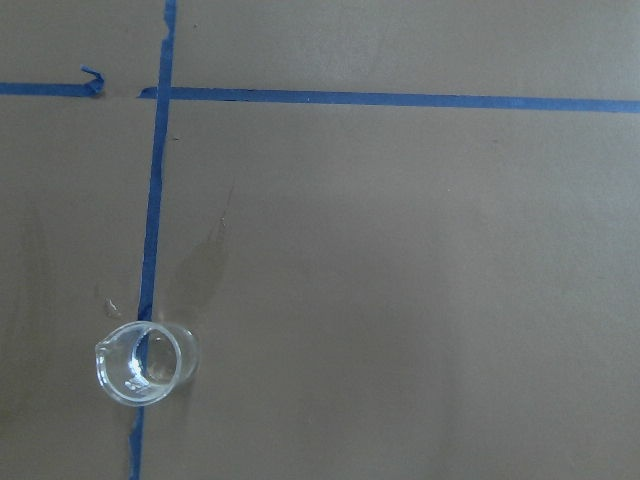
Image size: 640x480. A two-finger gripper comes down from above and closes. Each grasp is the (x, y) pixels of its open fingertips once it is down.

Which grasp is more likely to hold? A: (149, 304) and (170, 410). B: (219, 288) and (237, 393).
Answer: A

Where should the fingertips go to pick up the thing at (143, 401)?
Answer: [[138, 305], [168, 412]]

